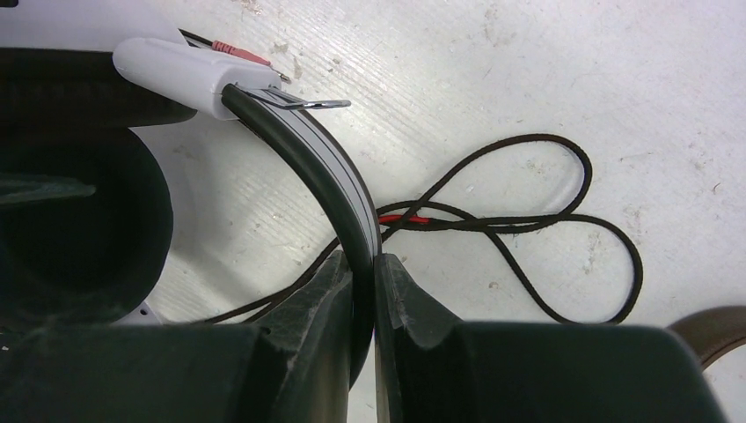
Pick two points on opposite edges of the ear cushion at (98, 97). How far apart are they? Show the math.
Real size ~ 2.4 cm
Endpoints: (98, 52), (98, 126)
Size in the image = 126 - 52 = 74 px
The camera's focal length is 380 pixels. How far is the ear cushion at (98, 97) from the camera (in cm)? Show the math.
Depth = focal length * real size / size in the image = 380 * 2.4 / 74 = 12.3 cm
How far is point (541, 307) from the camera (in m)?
0.26
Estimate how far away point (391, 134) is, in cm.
23.9
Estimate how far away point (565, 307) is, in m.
0.26
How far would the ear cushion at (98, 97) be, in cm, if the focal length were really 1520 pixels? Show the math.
Depth = focal length * real size / size in the image = 1520 * 2.4 / 74 = 49.3 cm
